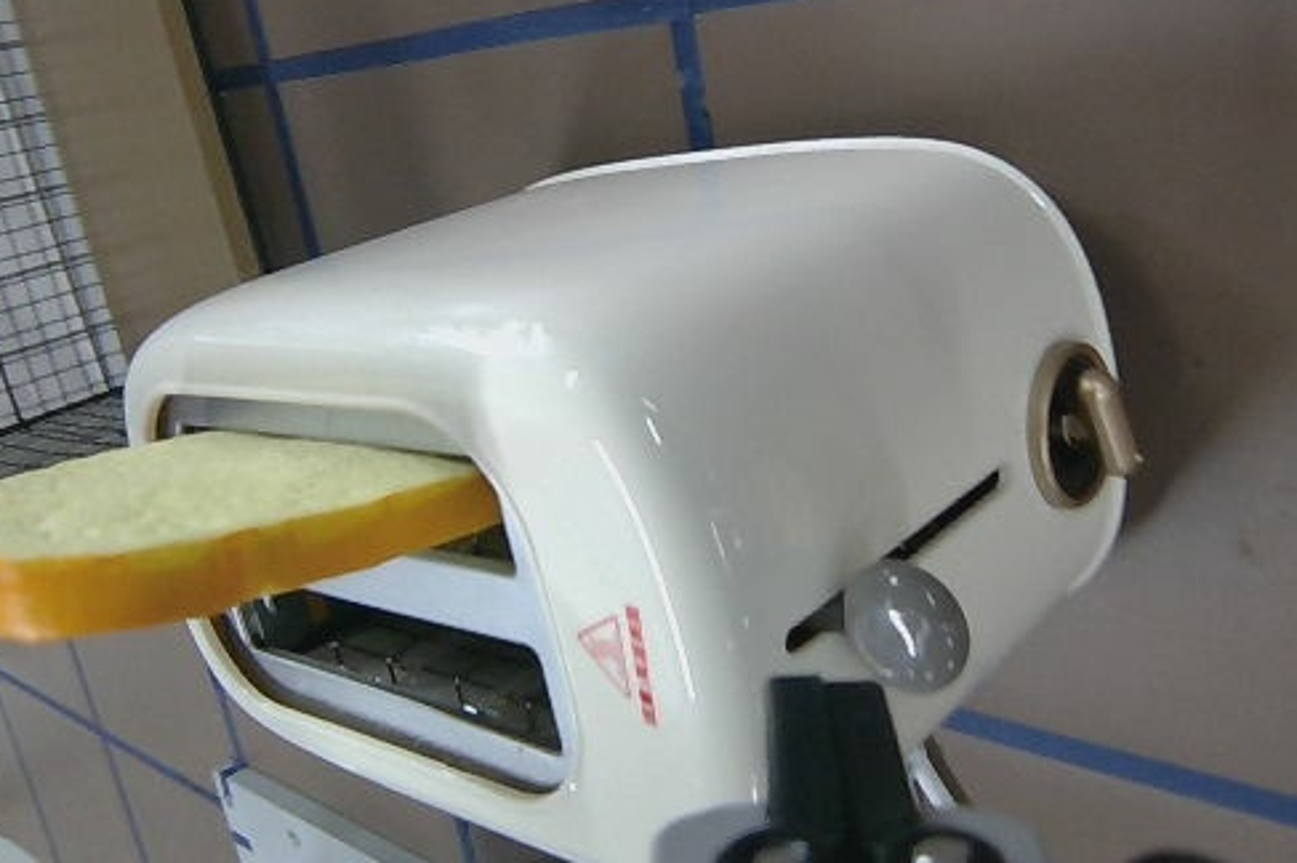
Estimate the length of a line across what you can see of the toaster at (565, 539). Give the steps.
Actual size ≈ 25.6 cm
Edge pixels: (208, 661), (1111, 354)
Apparent size = √((1111 - 208)² + (661 - 354)²) = 954 px
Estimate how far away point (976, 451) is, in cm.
26.0
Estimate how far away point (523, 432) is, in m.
0.223
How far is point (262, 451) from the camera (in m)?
0.268
